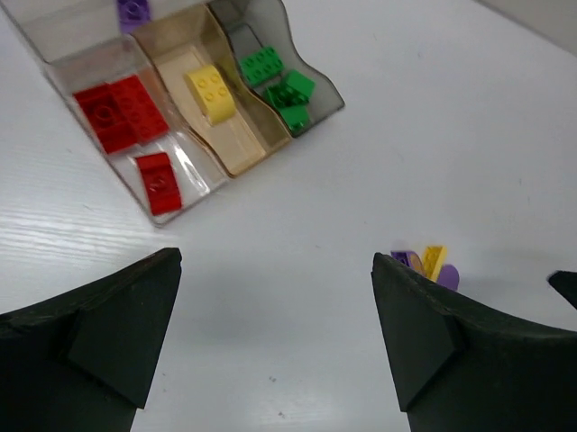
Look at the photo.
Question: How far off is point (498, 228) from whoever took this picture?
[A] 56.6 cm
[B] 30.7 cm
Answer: A

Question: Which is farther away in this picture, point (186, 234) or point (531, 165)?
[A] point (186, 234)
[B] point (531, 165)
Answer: B

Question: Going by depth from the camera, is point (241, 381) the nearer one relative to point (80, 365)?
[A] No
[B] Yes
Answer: A

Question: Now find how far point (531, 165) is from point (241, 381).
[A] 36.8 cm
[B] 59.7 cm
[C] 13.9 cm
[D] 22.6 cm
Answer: B

